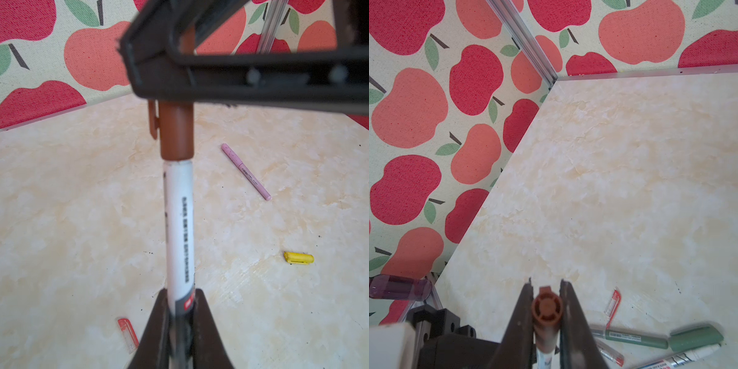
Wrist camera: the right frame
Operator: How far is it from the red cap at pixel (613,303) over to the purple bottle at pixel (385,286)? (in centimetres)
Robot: about 56.2 cm
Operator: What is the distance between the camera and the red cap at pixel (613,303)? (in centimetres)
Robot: about 33.0 cm
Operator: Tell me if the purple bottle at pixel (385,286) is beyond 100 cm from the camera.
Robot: no
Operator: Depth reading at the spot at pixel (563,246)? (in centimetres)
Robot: about 41.9 cm
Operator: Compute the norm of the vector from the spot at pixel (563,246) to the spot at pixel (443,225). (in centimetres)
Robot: about 41.7 cm
